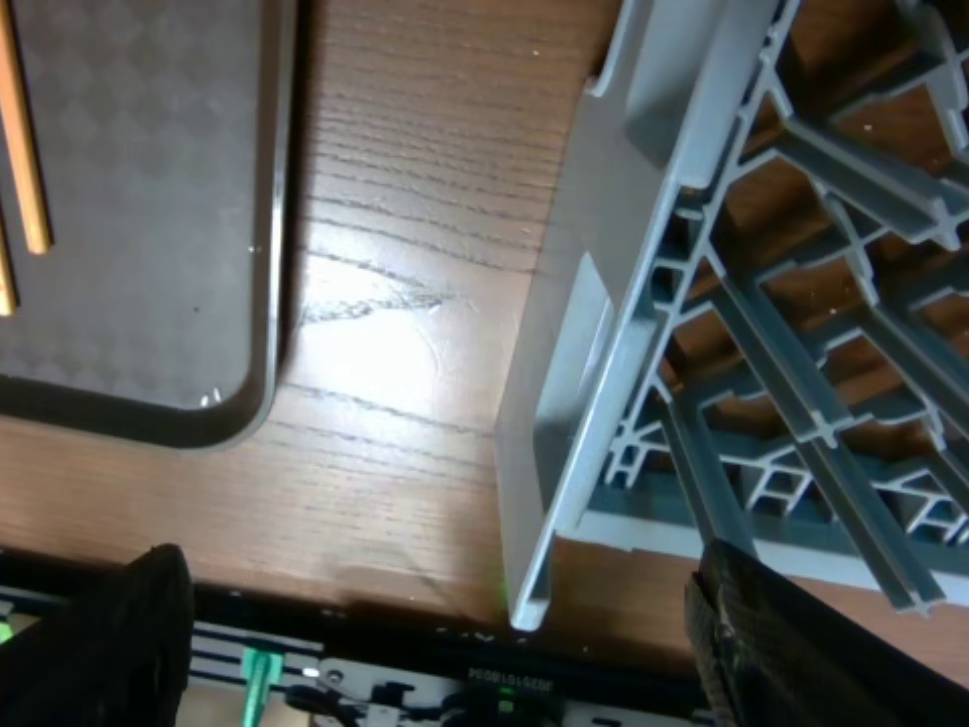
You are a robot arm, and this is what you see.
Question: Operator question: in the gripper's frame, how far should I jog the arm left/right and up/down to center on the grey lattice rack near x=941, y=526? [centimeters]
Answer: 20.9 to the right, 10.1 down

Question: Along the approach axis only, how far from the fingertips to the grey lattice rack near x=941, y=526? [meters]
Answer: 0.143

